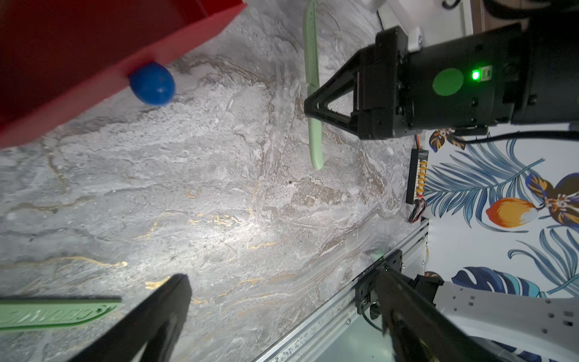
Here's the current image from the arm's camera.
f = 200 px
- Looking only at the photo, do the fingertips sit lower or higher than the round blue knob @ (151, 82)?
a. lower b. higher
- a. lower
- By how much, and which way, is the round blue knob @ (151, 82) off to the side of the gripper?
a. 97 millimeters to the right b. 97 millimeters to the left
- b. 97 millimeters to the left
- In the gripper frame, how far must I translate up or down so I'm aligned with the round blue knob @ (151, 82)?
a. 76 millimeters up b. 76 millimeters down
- a. 76 millimeters up
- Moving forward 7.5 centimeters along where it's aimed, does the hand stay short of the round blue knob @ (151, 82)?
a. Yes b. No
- a. Yes
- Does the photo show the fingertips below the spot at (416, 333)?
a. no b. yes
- a. no
